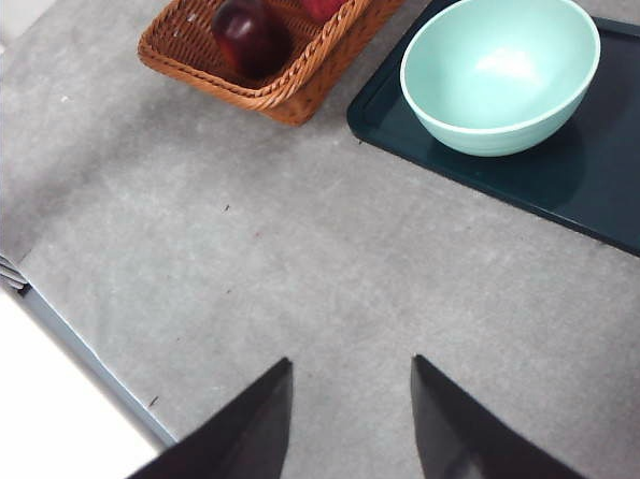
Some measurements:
The plum at (250, 32) lies ahead of the gripper tips, along the gripper axis, by 335 millimeters.
The in-plane displacement between the gripper axis and the plum at (250, 32) amounts to 82 millimeters to the left and 99 millimeters up.
